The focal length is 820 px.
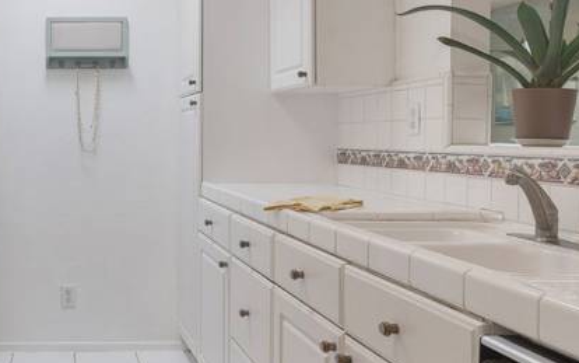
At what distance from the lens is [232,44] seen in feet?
12.0

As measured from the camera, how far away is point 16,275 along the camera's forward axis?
4.17 metres

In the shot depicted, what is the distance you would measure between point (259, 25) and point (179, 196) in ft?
3.24

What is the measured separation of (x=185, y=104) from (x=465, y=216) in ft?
6.65

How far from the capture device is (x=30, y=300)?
4.18 m

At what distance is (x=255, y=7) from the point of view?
3679 mm

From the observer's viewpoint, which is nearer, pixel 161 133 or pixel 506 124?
pixel 506 124

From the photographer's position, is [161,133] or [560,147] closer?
[560,147]

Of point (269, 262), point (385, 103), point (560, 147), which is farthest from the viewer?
point (385, 103)

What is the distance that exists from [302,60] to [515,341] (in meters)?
2.12

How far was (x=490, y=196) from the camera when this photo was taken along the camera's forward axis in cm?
238

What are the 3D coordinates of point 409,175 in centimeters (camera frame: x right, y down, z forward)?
(40, -2, 292)

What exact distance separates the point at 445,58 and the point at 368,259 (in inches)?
45.3

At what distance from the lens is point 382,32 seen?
3.12 meters

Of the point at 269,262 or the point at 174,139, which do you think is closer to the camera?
the point at 269,262

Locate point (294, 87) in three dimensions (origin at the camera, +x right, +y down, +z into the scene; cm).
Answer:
(1, -37, 331)

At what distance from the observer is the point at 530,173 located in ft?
7.14

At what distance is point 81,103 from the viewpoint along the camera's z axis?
4.23m

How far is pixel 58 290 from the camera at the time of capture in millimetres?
4217

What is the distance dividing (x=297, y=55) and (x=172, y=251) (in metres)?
1.54

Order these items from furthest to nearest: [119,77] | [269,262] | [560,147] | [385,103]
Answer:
[119,77], [385,103], [269,262], [560,147]

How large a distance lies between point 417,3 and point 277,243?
3.45ft

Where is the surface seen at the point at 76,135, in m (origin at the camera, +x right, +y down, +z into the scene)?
(-1.11, -0.24, 4.23)
